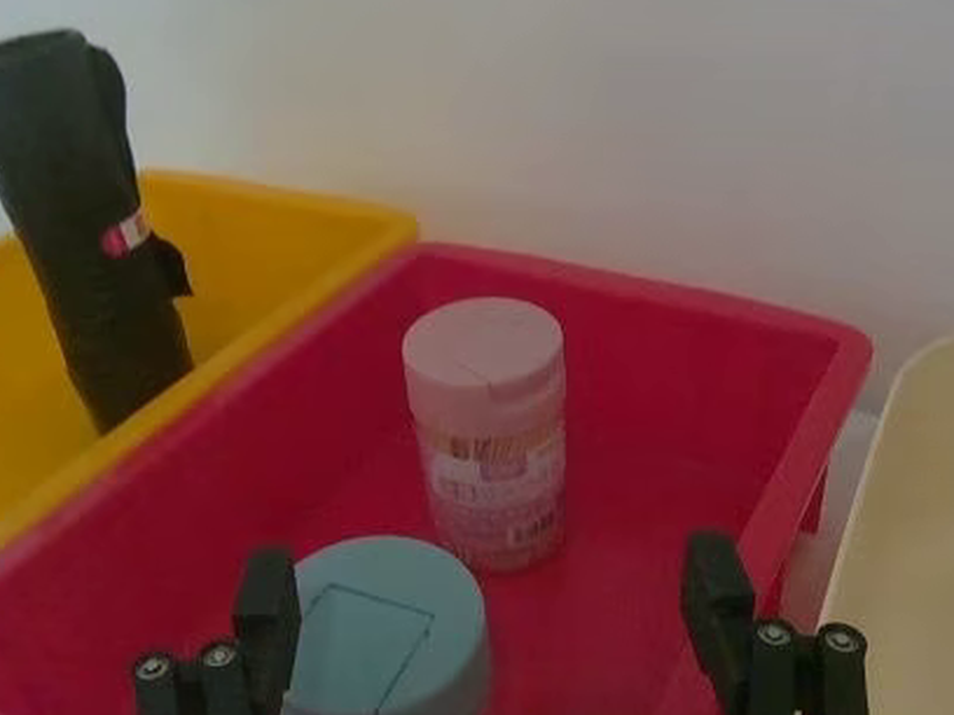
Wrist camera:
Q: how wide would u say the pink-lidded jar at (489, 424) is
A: 4.5 cm
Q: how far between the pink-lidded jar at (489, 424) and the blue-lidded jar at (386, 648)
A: 9.5 cm
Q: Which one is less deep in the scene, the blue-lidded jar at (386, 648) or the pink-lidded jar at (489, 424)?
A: the blue-lidded jar
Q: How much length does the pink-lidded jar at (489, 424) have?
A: 8.9 cm
